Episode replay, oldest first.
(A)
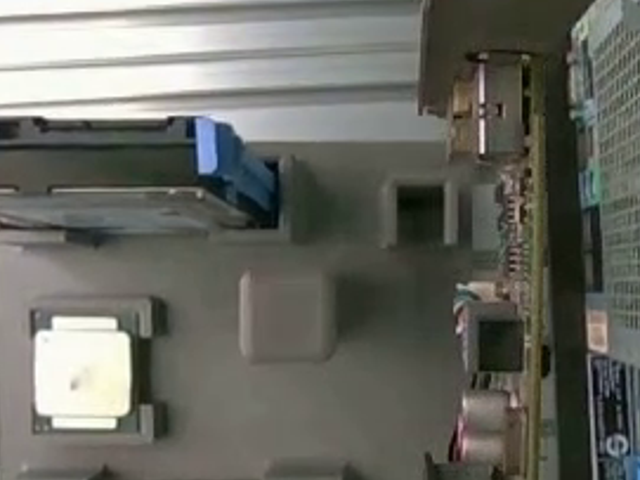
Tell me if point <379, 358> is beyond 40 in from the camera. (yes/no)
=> No.
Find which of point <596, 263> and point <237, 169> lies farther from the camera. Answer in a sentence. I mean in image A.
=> Depth comparison of point <596, 263> and point <237, 169>: the farther is point <596, 263>.
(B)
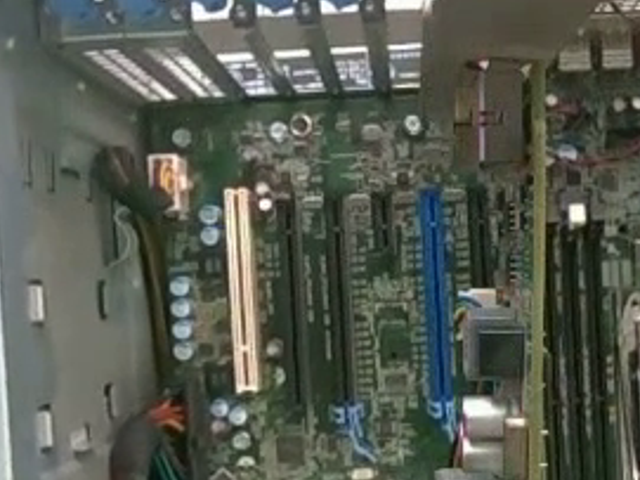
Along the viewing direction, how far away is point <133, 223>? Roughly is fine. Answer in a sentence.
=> Relative to the camera, point <133, 223> sits at a depth of 16 in.
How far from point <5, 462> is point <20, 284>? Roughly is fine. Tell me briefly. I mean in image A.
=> Going straight from point <20, 284> to point <5, 462> covers 3 in.
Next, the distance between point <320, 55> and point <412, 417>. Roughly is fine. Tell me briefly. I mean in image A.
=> Point <320, 55> and point <412, 417> sit about 7 in from each other.
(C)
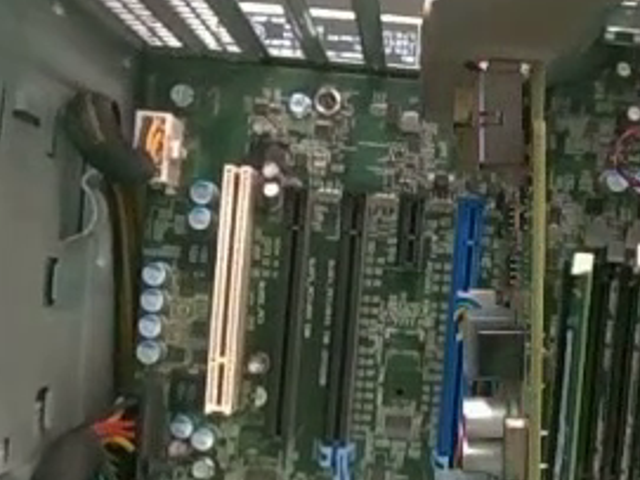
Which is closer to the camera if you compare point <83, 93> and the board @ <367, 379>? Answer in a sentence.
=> Point <83, 93> and the board @ <367, 379> differ in depth, and the closer of them is point <83, 93>.
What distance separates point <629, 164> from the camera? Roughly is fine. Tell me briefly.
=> The distance between the lens and point <629, 164> is 13 in.
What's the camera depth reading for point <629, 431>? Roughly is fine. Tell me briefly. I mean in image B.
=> Measured from the camera, point <629, 431> is 15 in away.
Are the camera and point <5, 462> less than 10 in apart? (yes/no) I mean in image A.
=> No.
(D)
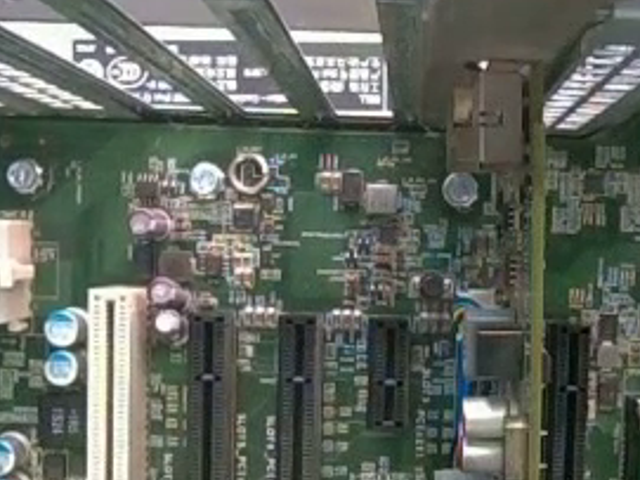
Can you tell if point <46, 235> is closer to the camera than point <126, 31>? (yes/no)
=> No.
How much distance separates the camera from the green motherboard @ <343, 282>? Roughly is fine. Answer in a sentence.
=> The camera's distance to the green motherboard @ <343, 282> comes out to 9 in.
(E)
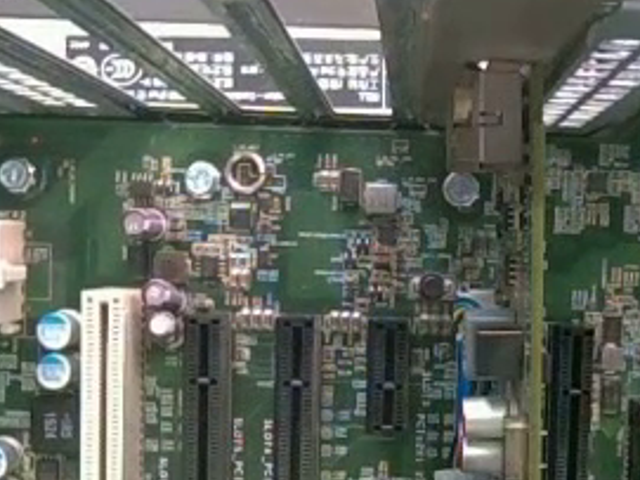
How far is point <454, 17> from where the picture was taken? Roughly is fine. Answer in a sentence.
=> Relative to the camera, point <454, 17> sits at a depth of 4 in.
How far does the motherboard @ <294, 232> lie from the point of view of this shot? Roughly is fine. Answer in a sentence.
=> Seen from the camera, the motherboard @ <294, 232> lies at a depth of 8 in.
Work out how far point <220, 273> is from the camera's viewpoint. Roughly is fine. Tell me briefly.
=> The depth of point <220, 273> is 9 in.
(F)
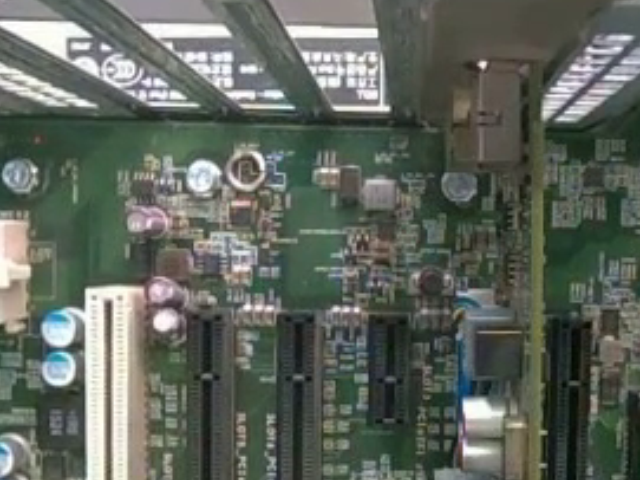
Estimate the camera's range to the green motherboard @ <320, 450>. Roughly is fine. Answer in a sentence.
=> In this image, the depth of the green motherboard @ <320, 450> is roughly 8 in.
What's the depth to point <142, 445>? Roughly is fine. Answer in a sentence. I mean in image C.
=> From where the picture was taken, point <142, 445> is about 12 in away.
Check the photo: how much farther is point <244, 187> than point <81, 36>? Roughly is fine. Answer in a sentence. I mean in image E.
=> From the viewpoint, point <244, 187> is farther than point <81, 36> by approximately 3 in.
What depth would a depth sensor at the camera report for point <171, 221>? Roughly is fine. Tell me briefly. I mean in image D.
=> Point <171, 221> has a depth from the camera of 9 in.
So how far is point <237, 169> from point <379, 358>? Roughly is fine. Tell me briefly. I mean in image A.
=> The 3D distance between point <237, 169> and point <379, 358> comes to 6 in.
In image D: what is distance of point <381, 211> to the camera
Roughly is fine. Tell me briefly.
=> The camera's distance to point <381, 211> comes out to 9 in.
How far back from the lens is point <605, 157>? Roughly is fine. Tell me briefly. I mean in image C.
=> From the lens, point <605, 157> is about 13 in away.
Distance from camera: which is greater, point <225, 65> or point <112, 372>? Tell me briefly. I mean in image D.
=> For point <225, 65> versus point <112, 372>, the deeper object is point <112, 372>.
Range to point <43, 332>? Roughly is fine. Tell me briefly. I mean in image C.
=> The z-distance from the camera to point <43, 332> is 11 in.
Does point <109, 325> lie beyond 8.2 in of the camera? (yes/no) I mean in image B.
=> Yes.
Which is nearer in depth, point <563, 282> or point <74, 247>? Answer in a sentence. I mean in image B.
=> Of the two, point <563, 282> and point <74, 247>, the one nearest the camera is point <74, 247>.
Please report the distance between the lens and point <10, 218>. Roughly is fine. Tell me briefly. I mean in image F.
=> Along the camera's viewing axis, point <10, 218> is 9 in out.
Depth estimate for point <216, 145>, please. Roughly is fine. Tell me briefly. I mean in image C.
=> The photo places point <216, 145> at a depth of 13 in.
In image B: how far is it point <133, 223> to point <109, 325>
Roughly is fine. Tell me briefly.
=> The Euclidean distance from point <133, 223> to point <109, 325> measures 2 in.
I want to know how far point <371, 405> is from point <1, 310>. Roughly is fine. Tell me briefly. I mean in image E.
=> Point <371, 405> and point <1, 310> are 3 in apart.
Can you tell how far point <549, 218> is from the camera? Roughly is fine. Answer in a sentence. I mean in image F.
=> From the look of it, point <549, 218> is 8 in from the camera.
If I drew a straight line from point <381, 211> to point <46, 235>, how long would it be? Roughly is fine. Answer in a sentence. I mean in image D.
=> A straight line from point <381, 211> to point <46, 235> would be 3 in long.
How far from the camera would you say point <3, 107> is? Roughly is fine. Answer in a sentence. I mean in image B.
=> Seen from the camera, point <3, 107> lies at a depth of 11 in.
